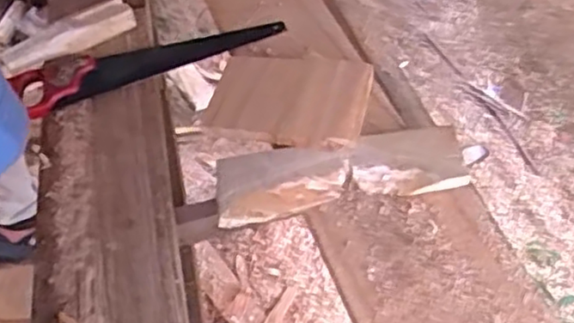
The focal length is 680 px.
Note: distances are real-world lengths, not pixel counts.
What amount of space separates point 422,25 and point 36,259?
7.014ft

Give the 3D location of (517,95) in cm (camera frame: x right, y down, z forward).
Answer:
(84.8, -24.2, 243.2)

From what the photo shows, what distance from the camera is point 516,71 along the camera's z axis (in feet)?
8.182

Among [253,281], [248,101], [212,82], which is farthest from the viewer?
[212,82]

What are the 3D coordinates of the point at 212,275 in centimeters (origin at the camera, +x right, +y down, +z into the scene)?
(-15.6, 24.2, 146.3)

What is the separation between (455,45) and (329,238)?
6.689 feet

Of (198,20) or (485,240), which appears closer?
(485,240)

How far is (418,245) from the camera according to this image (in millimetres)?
731

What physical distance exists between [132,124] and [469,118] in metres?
1.706

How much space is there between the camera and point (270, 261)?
1.495 m

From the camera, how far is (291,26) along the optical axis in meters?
1.038

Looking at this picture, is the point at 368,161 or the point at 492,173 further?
the point at 492,173

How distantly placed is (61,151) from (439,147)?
0.475m

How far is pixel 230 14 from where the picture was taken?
43.00 inches

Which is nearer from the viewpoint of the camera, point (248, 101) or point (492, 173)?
point (248, 101)

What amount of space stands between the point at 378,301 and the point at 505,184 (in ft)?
5.477

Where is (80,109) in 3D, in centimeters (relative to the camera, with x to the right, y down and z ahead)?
(-27.6, -7.0, 93.7)

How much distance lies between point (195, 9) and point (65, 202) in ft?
5.267

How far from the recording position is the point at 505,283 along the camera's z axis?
0.711 m

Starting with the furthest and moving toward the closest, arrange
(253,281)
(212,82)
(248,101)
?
(212,82), (253,281), (248,101)

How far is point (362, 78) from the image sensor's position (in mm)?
852

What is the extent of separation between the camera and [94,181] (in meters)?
0.845

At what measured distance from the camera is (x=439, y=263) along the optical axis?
712mm
